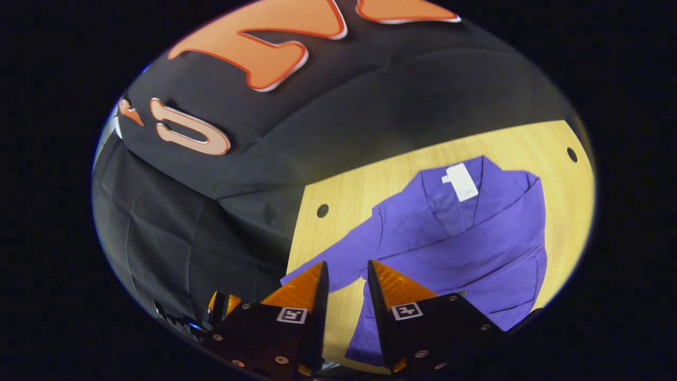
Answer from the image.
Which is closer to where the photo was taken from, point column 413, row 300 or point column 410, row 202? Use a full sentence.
In this photo, of point column 413, row 300 and point column 410, row 202, the one closer to the camera is point column 413, row 300.
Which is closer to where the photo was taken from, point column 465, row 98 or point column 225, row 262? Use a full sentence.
In this photo, of point column 465, row 98 and point column 225, row 262, the one closer to the camera is point column 465, row 98.
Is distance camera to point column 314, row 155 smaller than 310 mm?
no
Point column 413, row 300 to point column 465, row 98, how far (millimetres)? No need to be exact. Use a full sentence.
A straight line from point column 413, row 300 to point column 465, row 98 would be 360 mm long.
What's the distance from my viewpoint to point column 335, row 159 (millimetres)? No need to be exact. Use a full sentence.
Looking through the camera, point column 335, row 159 is about 470 mm away.
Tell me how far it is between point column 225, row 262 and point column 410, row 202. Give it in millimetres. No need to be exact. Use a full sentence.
The Euclidean distance from point column 225, row 262 to point column 410, row 202 measures 1062 mm.
